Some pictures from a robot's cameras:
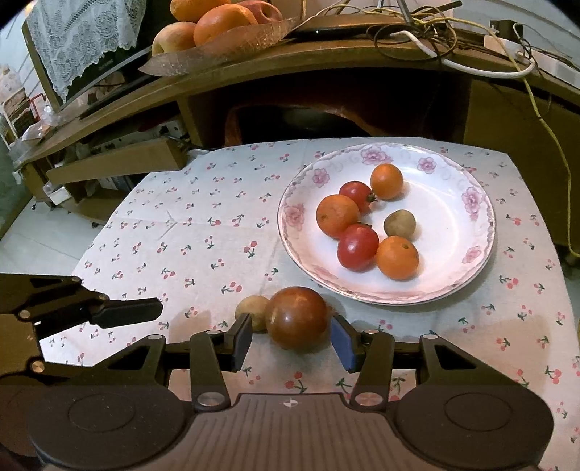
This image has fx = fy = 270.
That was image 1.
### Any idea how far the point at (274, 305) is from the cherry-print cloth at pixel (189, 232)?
17.6cm.

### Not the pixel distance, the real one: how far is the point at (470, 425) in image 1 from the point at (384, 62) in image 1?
32.3cm.

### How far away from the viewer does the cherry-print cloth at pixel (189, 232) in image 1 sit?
28.2cm.

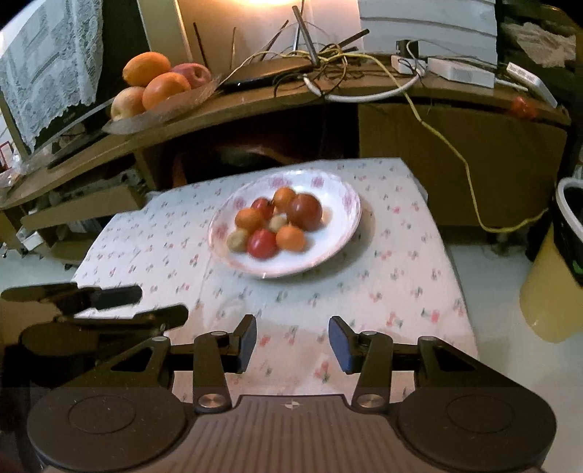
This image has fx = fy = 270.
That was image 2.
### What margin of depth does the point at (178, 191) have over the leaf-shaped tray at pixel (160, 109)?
13.0cm.

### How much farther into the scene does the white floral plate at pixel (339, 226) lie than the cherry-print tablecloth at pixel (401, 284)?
5.4cm.

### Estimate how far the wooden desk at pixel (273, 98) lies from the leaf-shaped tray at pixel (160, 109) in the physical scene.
17.7cm.

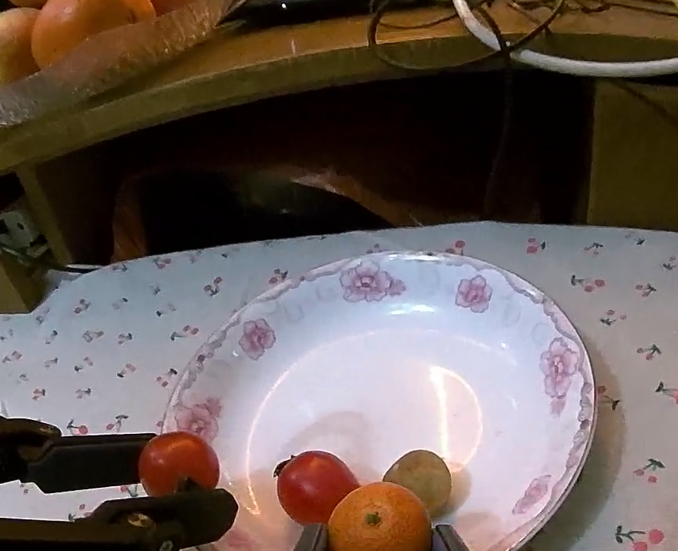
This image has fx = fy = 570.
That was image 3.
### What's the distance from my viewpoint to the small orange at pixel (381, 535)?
12.2cm.

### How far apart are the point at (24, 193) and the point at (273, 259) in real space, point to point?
24.8cm.

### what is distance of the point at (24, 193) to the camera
44.2cm.

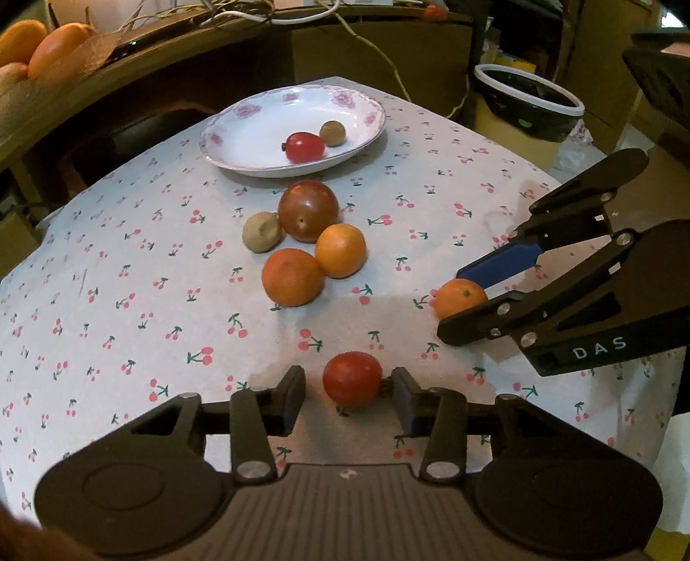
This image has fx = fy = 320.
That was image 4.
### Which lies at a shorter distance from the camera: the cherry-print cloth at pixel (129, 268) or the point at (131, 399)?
The point at (131, 399).

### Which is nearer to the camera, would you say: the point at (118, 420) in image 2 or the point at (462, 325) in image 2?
The point at (118, 420) in image 2.

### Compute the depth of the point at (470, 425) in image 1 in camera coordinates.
4.0cm.

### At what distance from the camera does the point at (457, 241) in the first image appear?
18.8cm.

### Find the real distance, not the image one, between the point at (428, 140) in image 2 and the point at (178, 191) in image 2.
44.7cm.

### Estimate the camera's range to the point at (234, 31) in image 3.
42.8cm.

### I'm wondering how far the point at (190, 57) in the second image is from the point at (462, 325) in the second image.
68.7cm.

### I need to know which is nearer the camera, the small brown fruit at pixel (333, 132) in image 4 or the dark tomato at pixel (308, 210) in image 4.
The dark tomato.

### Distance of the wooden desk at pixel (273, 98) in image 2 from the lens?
34.5cm.

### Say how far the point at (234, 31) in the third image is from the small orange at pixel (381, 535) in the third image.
41.2cm.

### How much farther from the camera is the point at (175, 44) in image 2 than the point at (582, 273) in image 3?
12.3cm.

